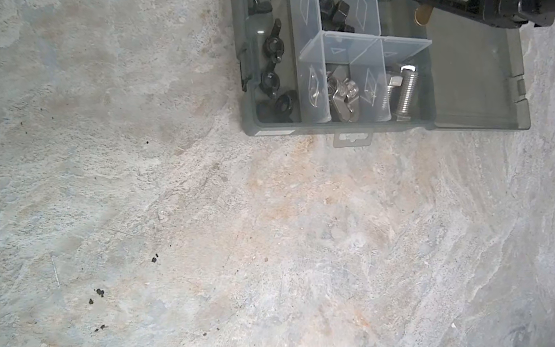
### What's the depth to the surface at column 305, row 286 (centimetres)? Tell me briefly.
32.1 centimeters or so.

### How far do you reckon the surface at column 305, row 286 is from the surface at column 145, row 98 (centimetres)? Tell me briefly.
Best guess: 22.0 centimeters.

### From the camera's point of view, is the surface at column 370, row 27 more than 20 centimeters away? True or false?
True.

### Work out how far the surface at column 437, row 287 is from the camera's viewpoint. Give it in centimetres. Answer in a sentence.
The depth is 37.9 centimeters.

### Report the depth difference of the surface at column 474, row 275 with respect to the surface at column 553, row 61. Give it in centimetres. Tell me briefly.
Approximately -10.4 centimeters.

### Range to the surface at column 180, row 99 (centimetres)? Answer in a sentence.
It's about 30.0 centimeters away.

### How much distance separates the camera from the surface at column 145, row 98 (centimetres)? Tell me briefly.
29.0 centimeters from the camera.

